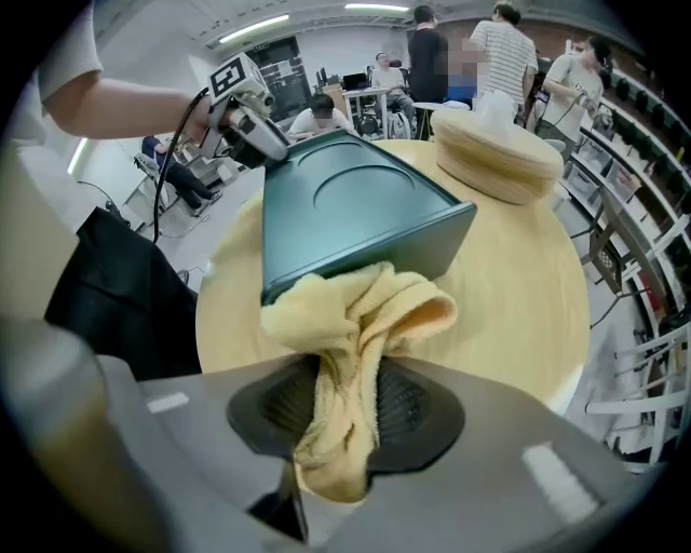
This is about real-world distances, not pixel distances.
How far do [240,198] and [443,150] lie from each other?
257.2 cm

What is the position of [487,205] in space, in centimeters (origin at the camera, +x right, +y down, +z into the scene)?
(19.4, -9.1, 17.9)

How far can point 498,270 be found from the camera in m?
0.14

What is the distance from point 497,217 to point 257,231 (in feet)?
1.18

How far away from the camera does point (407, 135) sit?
188.3 centimetres

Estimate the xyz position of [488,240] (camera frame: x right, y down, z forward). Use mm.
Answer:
(163, -35, 154)

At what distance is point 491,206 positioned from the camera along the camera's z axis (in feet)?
0.58

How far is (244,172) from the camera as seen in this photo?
8.178ft

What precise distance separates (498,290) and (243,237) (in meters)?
0.36

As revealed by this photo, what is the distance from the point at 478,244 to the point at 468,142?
0.14 metres

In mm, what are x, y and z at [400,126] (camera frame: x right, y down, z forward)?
(721, -2035, 1806)

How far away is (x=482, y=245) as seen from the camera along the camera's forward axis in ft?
0.50

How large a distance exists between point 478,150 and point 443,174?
82 millimetres

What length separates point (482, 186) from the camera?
18.3 cm

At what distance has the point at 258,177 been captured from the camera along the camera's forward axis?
2176 millimetres

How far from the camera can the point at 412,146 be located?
29.4cm

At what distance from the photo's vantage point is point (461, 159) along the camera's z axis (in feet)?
0.60
